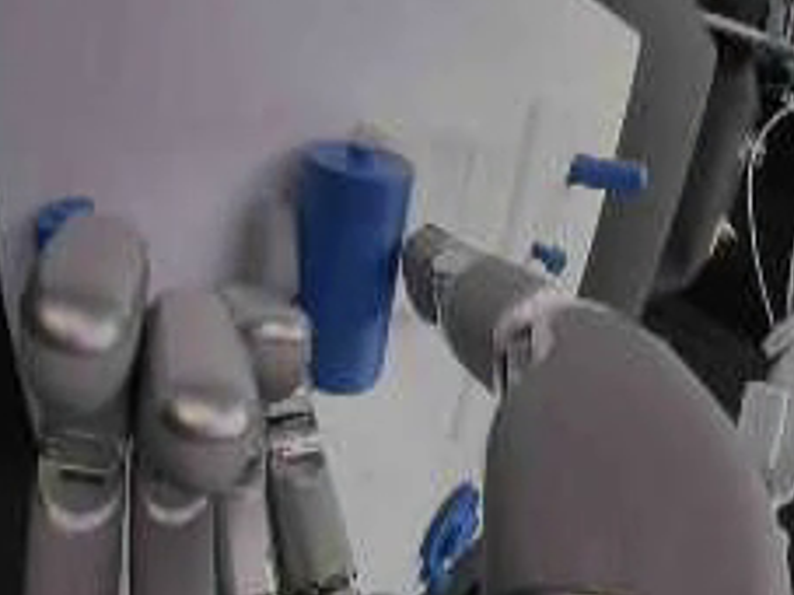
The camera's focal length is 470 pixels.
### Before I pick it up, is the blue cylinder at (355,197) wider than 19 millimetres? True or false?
true

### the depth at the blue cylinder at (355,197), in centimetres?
Roughly 12.8 centimetres.

